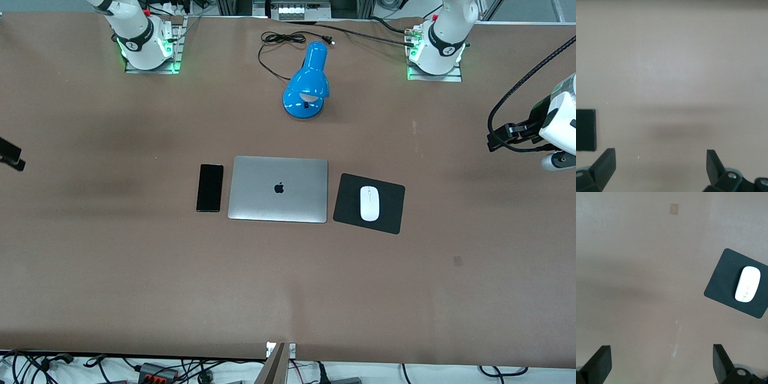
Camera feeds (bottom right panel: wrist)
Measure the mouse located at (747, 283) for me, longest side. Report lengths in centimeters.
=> approx. 10.9 centimeters
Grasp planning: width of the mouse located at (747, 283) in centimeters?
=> approx. 6.0 centimeters
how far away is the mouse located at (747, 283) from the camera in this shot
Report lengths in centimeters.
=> approx. 50.8 centimeters
